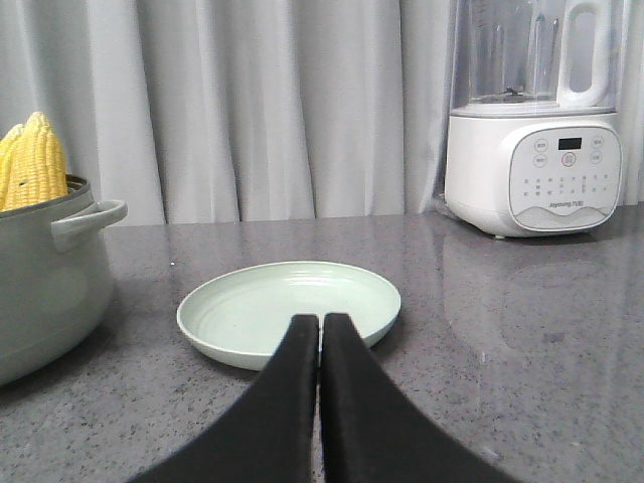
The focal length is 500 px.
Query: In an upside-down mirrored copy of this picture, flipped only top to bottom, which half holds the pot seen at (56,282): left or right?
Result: Left
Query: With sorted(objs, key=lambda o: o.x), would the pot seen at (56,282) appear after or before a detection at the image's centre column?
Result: Before
